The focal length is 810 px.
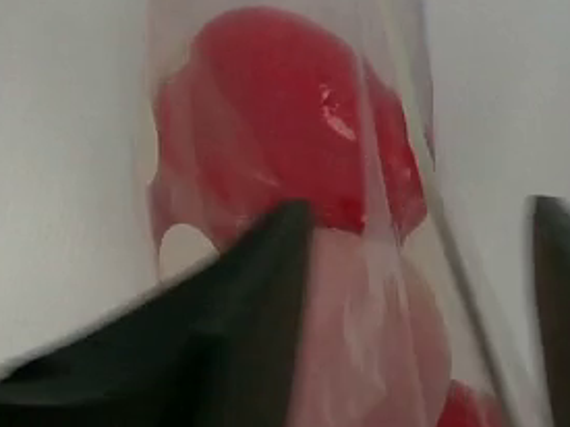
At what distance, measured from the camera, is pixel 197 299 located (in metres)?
0.100

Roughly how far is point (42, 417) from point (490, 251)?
0.370 m

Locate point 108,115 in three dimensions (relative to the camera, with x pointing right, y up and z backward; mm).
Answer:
(-76, 44, -366)

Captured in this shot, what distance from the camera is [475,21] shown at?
39.7 cm

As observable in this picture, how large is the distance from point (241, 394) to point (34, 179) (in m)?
0.281

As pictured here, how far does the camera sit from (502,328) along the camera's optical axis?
1.333 feet

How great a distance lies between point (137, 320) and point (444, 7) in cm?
33.4

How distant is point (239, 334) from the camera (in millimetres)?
97

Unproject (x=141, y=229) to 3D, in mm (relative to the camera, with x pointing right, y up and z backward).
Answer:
(-61, -6, -370)

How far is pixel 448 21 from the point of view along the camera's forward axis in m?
0.394

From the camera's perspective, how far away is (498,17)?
1.310 ft

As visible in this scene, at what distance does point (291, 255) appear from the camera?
0.425 feet

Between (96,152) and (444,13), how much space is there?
0.584 ft

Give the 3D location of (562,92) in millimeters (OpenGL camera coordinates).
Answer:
(145, 63, -408)

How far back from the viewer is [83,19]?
362 mm

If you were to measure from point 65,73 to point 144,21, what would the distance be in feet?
0.132

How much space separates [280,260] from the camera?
0.119 m
